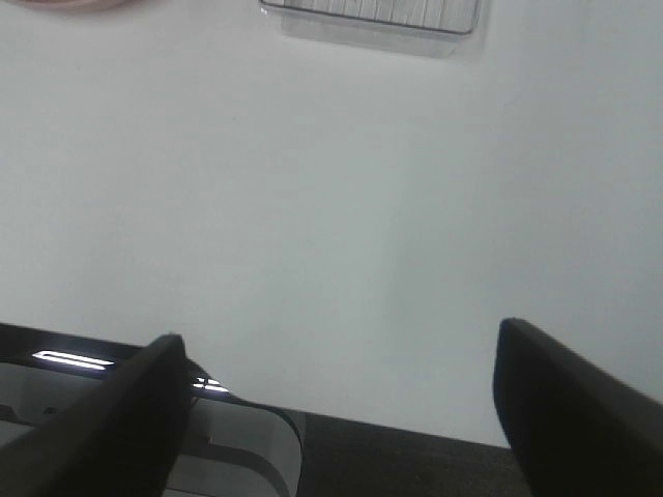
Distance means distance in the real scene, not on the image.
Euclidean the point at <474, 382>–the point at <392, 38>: 23.4 cm
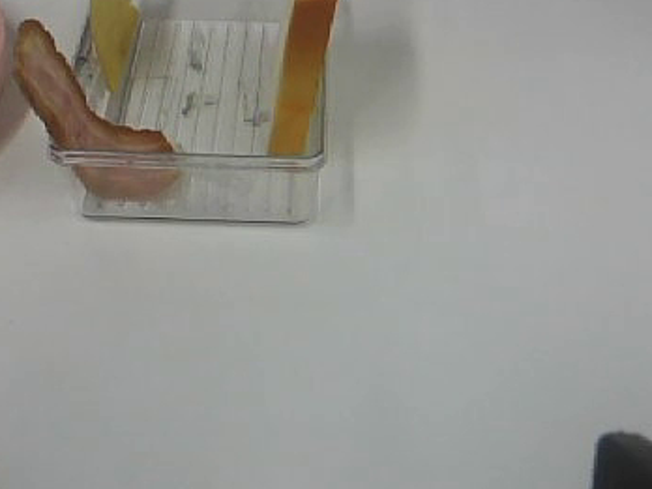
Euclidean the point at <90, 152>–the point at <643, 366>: 27.1 cm
